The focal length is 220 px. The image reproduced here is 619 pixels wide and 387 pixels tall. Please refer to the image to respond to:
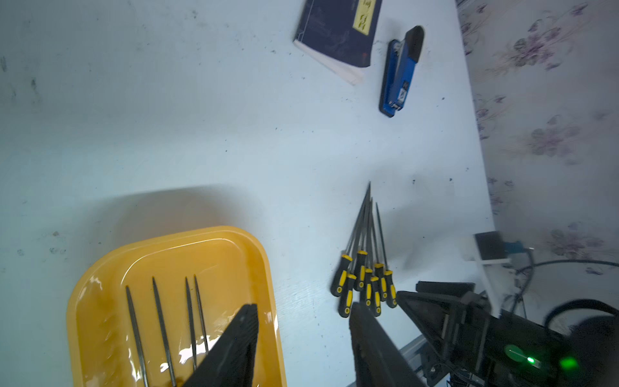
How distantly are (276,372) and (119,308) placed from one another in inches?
7.25

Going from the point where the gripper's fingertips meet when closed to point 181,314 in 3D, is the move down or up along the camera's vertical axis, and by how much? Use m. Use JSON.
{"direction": "down", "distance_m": 0.087}

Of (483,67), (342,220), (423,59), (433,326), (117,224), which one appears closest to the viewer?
(117,224)

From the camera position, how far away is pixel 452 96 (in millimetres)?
538

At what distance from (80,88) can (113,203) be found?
121mm

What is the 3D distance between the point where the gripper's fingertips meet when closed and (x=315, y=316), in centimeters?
27.2

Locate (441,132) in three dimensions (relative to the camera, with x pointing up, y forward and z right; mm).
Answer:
(129, 507, 318)

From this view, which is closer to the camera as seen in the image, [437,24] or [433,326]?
[433,326]

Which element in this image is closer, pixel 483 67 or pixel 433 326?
pixel 433 326

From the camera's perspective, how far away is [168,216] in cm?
26.0

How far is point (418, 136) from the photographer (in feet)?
1.543

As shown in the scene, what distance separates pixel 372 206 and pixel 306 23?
0.310 metres

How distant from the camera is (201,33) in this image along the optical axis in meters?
0.293

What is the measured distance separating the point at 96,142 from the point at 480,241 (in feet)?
1.535

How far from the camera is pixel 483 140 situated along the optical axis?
2.097ft

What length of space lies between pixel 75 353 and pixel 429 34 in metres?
0.753

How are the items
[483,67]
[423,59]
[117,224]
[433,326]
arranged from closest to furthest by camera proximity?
1. [117,224]
2. [433,326]
3. [423,59]
4. [483,67]

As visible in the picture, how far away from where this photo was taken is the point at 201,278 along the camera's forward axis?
0.268 metres

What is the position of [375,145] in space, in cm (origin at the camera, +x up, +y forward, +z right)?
(8.1, 41.3, 13.3)

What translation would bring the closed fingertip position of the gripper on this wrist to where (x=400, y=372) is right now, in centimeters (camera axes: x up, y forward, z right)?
(0.4, -3.6, 2.6)

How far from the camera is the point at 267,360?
27.2 centimetres

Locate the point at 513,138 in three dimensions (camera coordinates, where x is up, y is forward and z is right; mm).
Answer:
(132, 580, 558)

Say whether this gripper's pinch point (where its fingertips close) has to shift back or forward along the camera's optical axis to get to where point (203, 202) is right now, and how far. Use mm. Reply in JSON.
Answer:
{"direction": "forward", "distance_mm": 183}

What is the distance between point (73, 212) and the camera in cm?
22.5

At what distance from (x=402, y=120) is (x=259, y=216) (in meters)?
0.348

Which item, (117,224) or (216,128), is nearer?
(117,224)

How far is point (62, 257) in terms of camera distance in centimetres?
21.8
